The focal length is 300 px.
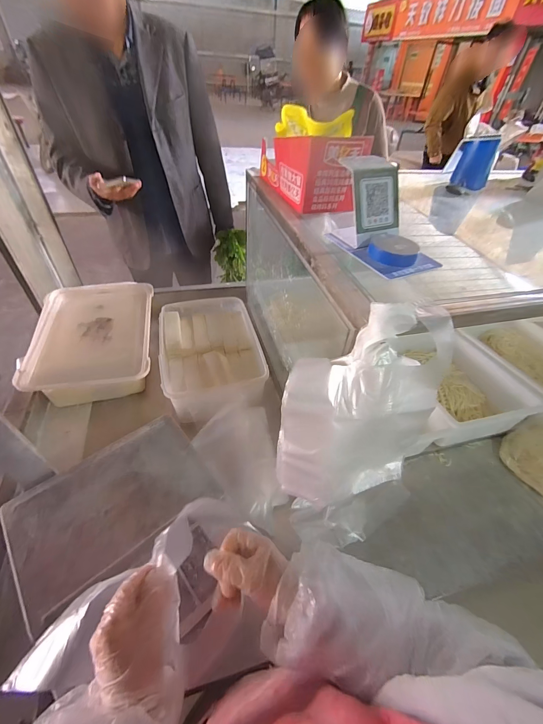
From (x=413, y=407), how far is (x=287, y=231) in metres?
0.39

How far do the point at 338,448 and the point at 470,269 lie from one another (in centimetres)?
100.5

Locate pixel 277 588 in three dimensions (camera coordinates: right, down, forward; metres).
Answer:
(0.006, 0.225, 0.302)

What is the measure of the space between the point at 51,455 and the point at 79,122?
3.380ft

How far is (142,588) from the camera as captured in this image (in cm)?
31.4

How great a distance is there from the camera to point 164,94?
95.4 cm

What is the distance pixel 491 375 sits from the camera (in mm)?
837

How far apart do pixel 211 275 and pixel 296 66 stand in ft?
3.00

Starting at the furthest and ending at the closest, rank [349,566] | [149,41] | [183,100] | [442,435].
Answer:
1. [183,100]
2. [149,41]
3. [442,435]
4. [349,566]

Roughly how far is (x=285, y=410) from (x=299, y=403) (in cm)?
2.4

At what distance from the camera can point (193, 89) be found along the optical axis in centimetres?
103.8

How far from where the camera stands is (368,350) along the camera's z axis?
1.194 feet

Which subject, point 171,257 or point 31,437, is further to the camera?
point 171,257

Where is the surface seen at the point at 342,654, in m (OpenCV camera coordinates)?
(0.066, 0.273, 0.284)

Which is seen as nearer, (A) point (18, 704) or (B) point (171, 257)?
(A) point (18, 704)

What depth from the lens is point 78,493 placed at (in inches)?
20.61

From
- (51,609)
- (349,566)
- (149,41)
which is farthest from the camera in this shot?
(149,41)

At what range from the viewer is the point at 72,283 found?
1060 millimetres

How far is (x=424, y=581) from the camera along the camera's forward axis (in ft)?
1.85

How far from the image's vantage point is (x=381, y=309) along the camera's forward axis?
12.81 inches

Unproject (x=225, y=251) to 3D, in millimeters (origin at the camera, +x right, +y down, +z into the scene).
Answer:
(-200, -479, 1317)

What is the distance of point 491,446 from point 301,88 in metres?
1.53

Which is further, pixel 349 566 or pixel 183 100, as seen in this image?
pixel 183 100
